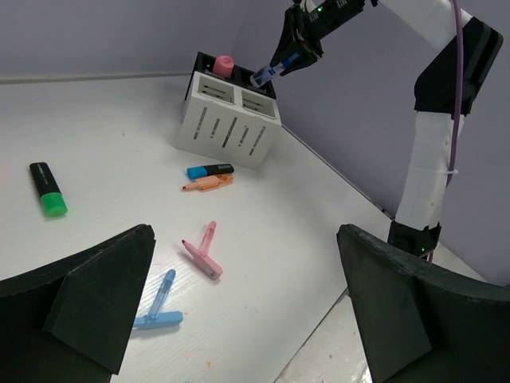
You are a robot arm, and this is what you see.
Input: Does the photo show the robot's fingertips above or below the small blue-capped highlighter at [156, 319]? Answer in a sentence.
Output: The robot's fingertips appear above the small blue-capped highlighter at [156, 319] in the photo.
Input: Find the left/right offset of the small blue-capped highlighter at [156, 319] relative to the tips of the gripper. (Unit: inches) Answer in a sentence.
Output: Lining my fingers up with the small blue-capped highlighter at [156, 319] takes a sideways move of 4.6 inches to the left.
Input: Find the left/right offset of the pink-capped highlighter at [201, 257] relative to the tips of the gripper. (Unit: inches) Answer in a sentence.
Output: Lining my fingers up with the pink-capped highlighter at [201, 257] takes a sideways move of 3.1 inches to the left.
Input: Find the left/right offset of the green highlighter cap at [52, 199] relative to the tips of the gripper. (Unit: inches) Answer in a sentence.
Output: Lining my fingers up with the green highlighter cap at [52, 199] takes a sideways move of 11.1 inches to the left.
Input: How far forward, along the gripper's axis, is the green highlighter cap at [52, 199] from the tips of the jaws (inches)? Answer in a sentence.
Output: The gripper's remaining advance to be level with the green highlighter cap at [52, 199] is 7.4 inches.
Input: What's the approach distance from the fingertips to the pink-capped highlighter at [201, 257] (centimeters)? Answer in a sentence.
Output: Ignoring sideways offset, the pink-capped highlighter at [201, 257] is ahead of the fingertips along the gripper's pointing direction by 14.2 centimeters.
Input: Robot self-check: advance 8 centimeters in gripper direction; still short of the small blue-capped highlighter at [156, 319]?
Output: No
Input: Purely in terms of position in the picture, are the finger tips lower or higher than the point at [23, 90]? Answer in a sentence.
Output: The finger tips are lower in the picture.
